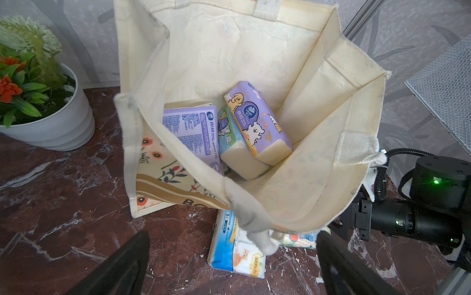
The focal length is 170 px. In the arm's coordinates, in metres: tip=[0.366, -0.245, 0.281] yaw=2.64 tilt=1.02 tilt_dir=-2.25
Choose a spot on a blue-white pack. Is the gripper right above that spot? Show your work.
Blue-white pack: at (234, 253)
Where the gripper would land: (196, 246)
Gap right in the image ≈ 0.056 m
Gap up in the image ≈ -0.010 m
Image right, in the arm's axes = (cos(yaw), sin(yaw)) = (cos(2.64), sin(2.64)) = (-0.877, 0.481)
Image up, in the arm's axes = (-sin(yaw), cos(yaw)) = (-0.481, -0.877)
Move = gap right × image right + gap up × image up = 0.056 × (-0.877, 0.481) + (-0.010) × (-0.481, -0.877) = (-0.044, 0.036) m
New position = tip + move = (0.366, -0.245) + (-0.044, 0.036) = (0.322, -0.209) m
Distance to move = √((-0.044)² + 0.036²) = 0.057 m
Lined up (within 0.02 m)? 0.057 ≥ 0.02, so no
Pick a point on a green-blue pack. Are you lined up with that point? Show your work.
Green-blue pack: at (229, 138)
Where the gripper would land: (196, 246)
Gap right in the image ≈ 0.030 m
Gap up in the image ≈ 0.155 m
Image right, in the arm's axes = (cos(yaw), sin(yaw)) = (cos(2.64), sin(2.64)) = (-0.877, 0.481)
Image up, in the arm's axes = (-sin(yaw), cos(yaw)) = (-0.481, -0.877)
Move = gap right × image right + gap up × image up = 0.030 × (-0.877, 0.481) + 0.155 × (-0.481, -0.877) = (-0.101, -0.122) m
New position = tip + move = (0.366, -0.245) + (-0.101, -0.122) = (0.265, -0.367) m
Distance to move = √((-0.101)² + (-0.122)²) = 0.158 m
Lined up (within 0.02 m)? 0.158 ≥ 0.02, so no
